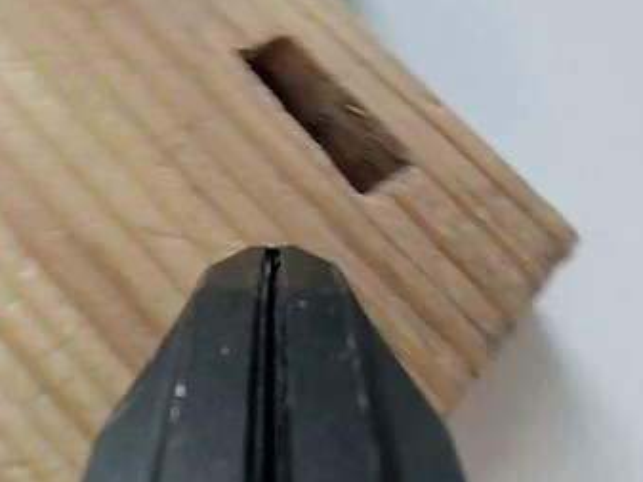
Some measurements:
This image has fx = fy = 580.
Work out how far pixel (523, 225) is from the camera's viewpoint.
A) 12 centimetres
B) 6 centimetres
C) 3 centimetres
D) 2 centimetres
A
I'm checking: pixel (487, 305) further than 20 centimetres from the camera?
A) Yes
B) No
B
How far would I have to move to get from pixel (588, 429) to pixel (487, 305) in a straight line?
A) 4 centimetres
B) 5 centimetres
A
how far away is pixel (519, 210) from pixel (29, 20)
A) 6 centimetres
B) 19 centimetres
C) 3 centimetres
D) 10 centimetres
D
